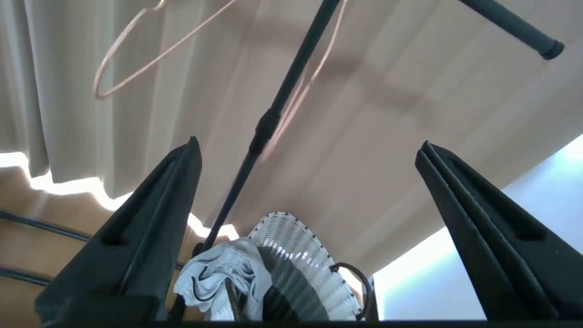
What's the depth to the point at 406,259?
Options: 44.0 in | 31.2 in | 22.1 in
44.0 in
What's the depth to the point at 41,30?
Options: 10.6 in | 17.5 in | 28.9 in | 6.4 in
28.9 in
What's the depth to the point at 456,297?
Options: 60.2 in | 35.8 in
35.8 in
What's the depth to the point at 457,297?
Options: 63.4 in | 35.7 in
35.7 in
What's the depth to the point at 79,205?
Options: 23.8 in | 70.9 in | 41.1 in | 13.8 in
41.1 in
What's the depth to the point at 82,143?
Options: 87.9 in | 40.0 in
40.0 in
